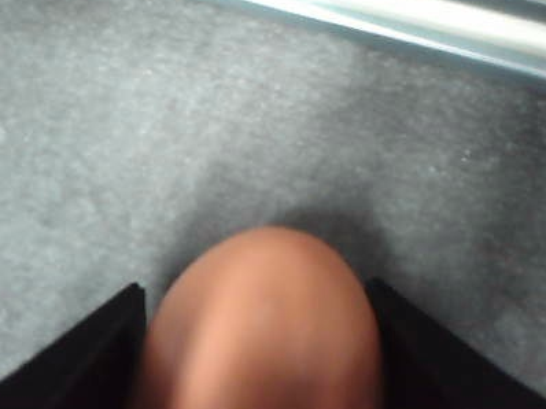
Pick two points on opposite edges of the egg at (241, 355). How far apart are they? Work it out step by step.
Real span ≈ 3.7 cm
Edges: (141, 355), (379, 355)
Apparent span = 379 - 141 = 238 px
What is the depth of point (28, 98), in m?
0.14
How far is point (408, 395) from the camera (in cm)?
9.5
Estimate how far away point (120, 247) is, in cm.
13.2
